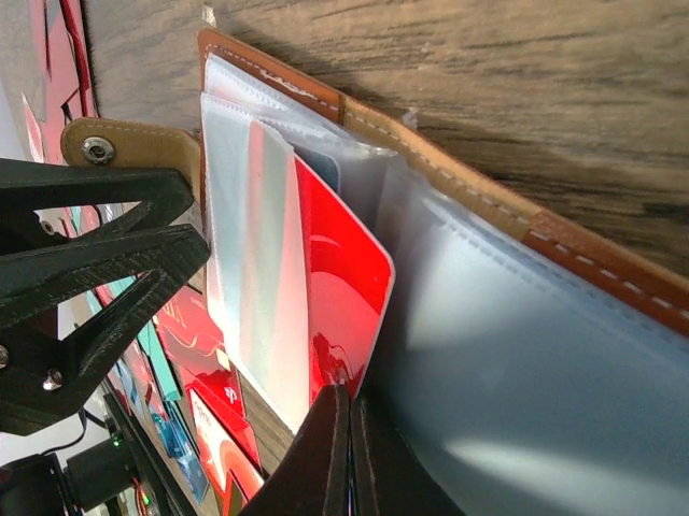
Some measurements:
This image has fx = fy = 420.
Query: How far is the spot at pixel column 72, row 261 from where the picture was taken? (in inches)
Result: It's 4.5 in away.
Query: Do you think the spot at pixel column 137, row 269 or the spot at pixel column 30, row 22 is closer to the camera?
Result: The spot at pixel column 137, row 269, it seems.
Query: What distance separates the spot at pixel column 58, row 191 from the camera? (in inches)
Result: Close to 5.3 in.
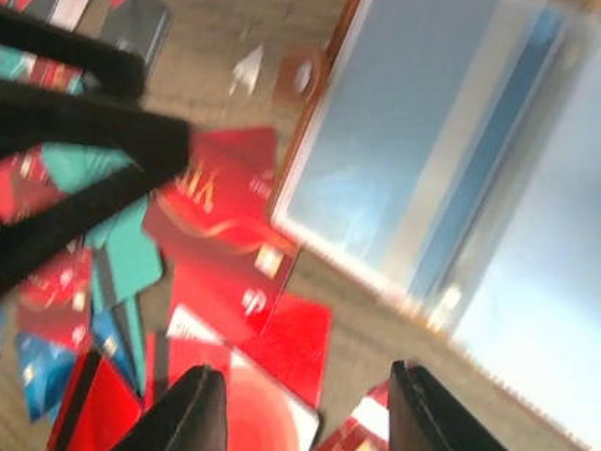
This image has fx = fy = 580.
Query: How far is the spot at pixel column 224, row 320 from where the picture was taken? (in inches)
Result: It's 9.2 in away.
Query: Do you think the spot at pixel column 282, row 249 or the spot at pixel column 69, row 417 is closer to the camera?
Result: The spot at pixel column 282, row 249, it seems.
Query: What distance separates the spot at pixel column 350, row 384 from the camera? (in inches)
Result: Close to 7.7 in.
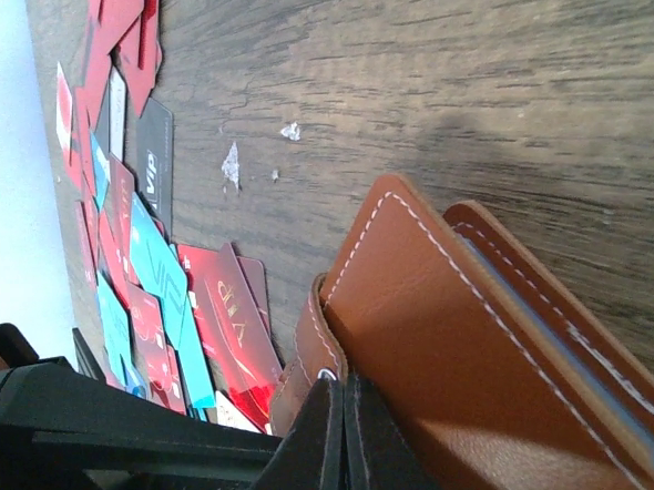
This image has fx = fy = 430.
Query: How far is the spot at pixel column 131, row 173 from where the picture was taken? (in inches)
Result: It's 10.6 in away.
Query: Do you think the spot at pixel column 400, row 220 or the spot at pixel column 300, row 29 is closer to the camera?
Result: The spot at pixel column 400, row 220, it seems.
Query: What distance separates the spot at pixel column 256, row 19 from the camera? (in inches)
Result: Close to 5.3 in.
